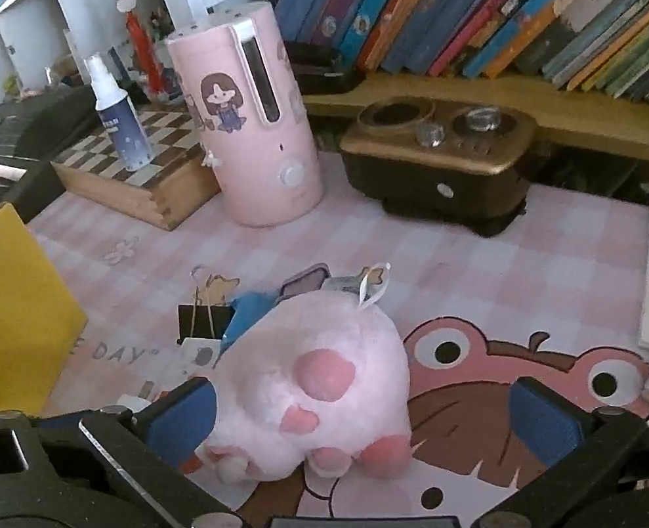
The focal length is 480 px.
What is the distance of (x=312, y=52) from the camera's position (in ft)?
1.563

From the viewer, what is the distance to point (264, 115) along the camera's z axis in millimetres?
326

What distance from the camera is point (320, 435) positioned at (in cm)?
19.2

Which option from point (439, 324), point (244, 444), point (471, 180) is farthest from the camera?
point (471, 180)

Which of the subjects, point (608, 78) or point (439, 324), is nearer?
point (439, 324)

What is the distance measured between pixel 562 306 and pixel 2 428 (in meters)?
0.267

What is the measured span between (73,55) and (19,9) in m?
0.291

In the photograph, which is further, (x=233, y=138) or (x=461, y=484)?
(x=233, y=138)

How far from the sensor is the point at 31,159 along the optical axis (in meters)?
0.617

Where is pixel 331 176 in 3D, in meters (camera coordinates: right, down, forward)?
(0.005, -0.076, 0.420)

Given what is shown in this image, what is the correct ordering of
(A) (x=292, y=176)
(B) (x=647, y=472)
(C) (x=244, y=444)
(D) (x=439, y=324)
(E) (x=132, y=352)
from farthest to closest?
(A) (x=292, y=176) → (E) (x=132, y=352) → (D) (x=439, y=324) → (C) (x=244, y=444) → (B) (x=647, y=472)

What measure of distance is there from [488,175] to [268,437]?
0.654 ft

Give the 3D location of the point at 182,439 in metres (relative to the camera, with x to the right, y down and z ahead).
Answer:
(-0.035, 0.042, 0.110)

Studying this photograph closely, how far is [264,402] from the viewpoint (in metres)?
0.190

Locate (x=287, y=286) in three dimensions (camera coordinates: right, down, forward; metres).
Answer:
(-0.021, 0.013, 0.280)

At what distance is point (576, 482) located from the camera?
6.0cm

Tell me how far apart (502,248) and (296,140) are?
0.551 ft

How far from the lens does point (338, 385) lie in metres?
0.178

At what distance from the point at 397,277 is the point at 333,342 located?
138mm

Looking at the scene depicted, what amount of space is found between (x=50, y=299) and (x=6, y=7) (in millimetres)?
938

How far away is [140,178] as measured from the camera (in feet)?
1.377

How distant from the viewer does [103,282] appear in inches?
15.64
